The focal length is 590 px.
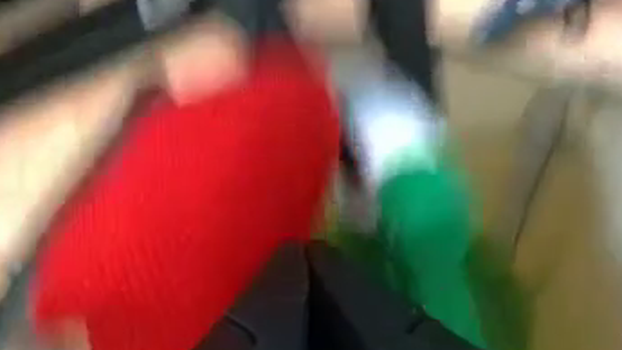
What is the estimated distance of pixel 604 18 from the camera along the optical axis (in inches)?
13.63

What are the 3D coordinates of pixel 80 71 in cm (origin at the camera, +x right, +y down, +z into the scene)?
(-17.5, -7.9, 42.4)

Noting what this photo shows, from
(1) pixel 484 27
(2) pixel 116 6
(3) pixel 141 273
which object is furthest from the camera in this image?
(2) pixel 116 6

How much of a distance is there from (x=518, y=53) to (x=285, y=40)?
259 mm

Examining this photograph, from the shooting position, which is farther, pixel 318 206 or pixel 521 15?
pixel 521 15

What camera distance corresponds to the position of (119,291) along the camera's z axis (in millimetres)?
110

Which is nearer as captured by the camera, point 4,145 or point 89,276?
point 89,276

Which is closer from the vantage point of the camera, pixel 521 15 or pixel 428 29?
pixel 428 29

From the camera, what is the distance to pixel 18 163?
0.386 m

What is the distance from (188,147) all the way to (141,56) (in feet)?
1.104

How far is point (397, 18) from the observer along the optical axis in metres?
0.122

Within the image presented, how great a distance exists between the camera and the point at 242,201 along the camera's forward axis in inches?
4.43

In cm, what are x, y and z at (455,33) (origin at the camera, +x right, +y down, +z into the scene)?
(8.7, -8.7, 36.7)

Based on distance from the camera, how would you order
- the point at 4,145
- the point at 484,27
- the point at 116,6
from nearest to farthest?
the point at 484,27 < the point at 4,145 < the point at 116,6

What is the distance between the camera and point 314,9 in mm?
412

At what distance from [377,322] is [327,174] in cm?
4.8

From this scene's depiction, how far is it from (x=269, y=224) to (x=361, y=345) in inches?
1.83

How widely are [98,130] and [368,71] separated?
30.9 centimetres

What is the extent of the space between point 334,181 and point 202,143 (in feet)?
0.093

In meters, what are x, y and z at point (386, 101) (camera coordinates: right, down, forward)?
(0.015, -0.015, 0.120)

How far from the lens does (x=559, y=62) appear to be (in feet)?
1.097

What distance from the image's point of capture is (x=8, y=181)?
37.8cm

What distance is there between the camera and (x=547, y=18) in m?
0.356
